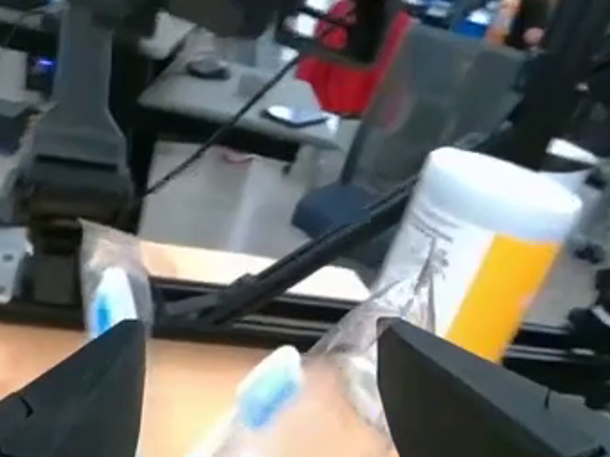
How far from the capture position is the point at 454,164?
0.442 m

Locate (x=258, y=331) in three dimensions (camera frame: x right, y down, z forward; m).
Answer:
(-0.043, 0.092, 0.519)

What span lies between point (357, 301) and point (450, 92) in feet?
5.065

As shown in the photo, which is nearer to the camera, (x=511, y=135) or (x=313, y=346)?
(x=511, y=135)

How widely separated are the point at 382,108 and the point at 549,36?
1.686 metres

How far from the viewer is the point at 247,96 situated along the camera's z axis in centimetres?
116.4

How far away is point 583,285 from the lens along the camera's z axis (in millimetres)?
3452

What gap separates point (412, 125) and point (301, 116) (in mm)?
1053

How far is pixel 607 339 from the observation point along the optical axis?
2.263 ft

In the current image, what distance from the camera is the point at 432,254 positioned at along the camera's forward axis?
43.3 centimetres

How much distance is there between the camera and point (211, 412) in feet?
1.405

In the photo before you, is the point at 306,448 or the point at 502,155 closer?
the point at 306,448

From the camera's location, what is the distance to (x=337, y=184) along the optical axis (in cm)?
212.4

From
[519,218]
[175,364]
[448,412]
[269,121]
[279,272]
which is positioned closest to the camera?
[448,412]

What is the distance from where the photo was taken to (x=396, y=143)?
212.9cm

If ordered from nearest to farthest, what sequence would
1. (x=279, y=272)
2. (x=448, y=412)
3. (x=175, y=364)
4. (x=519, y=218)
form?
(x=448, y=412) < (x=519, y=218) < (x=175, y=364) < (x=279, y=272)

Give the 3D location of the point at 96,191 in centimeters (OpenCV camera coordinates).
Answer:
(-15.9, -2.8, 42.6)

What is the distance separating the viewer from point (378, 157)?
2.163 meters

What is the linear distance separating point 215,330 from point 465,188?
9.14 inches

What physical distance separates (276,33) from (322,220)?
1604mm

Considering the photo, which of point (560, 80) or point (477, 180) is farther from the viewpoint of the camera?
point (560, 80)

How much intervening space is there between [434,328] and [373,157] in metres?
1.770

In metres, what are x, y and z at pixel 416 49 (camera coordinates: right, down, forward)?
(0.367, -0.608, 2.076)
